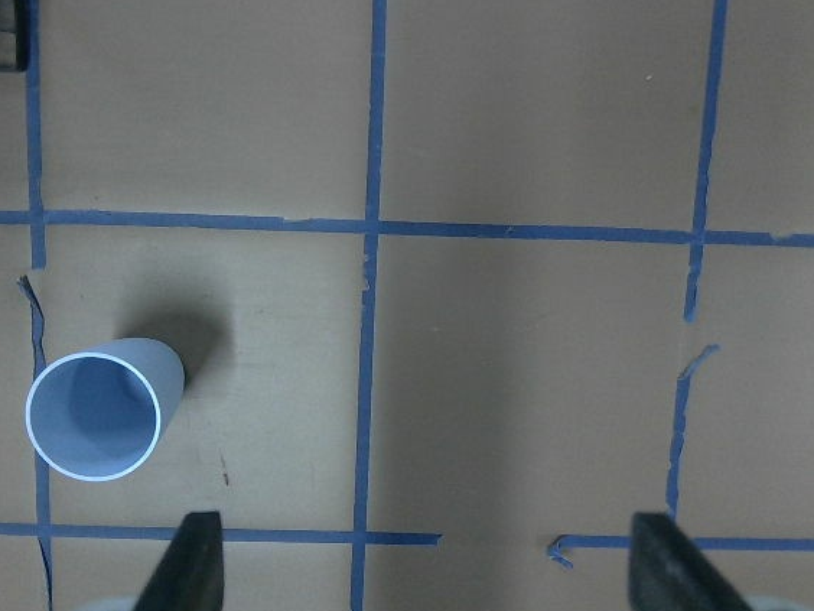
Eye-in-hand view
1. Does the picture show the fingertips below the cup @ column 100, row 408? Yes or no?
Yes
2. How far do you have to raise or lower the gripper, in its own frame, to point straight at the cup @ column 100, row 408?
Down: 2.3 inches
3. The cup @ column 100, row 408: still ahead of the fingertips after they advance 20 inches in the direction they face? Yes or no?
No
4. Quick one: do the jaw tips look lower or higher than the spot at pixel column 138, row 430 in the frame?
Lower
